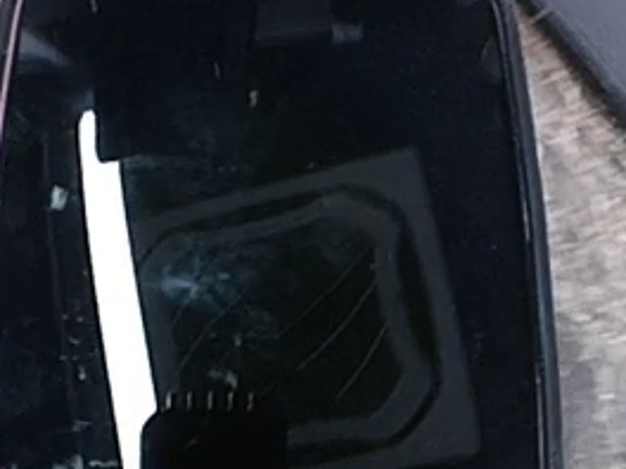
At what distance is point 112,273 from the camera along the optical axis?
9.6 cm

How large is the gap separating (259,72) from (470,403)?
0.05 meters

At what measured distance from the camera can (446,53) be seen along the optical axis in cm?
11.1

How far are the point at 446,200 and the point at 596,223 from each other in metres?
0.11

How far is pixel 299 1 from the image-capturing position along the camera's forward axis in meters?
0.11

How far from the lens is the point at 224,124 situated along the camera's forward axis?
0.10 meters

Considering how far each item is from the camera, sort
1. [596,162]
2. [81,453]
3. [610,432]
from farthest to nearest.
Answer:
[596,162] → [610,432] → [81,453]

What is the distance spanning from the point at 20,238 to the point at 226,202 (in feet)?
0.09

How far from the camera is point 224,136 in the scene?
10.3 cm

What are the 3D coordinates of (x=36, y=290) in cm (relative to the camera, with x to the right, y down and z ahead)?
(-3.3, 0.7, 9.4)

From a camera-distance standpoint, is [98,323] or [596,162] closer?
[98,323]

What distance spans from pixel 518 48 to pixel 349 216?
0.121 feet

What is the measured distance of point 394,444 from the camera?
95mm

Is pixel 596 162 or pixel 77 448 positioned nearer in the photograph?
pixel 77 448

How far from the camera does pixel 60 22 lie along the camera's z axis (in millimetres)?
106

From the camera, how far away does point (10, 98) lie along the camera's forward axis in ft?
0.33

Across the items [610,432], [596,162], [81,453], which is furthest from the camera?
[596,162]

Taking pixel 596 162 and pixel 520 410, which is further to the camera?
pixel 596 162

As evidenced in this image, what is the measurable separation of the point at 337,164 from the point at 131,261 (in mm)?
29

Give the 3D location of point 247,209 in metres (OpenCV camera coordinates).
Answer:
(-0.008, -0.003, 0.101)

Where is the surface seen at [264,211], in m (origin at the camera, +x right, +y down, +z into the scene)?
(-0.006, -0.003, 0.101)

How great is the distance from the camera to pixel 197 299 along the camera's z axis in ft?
0.32
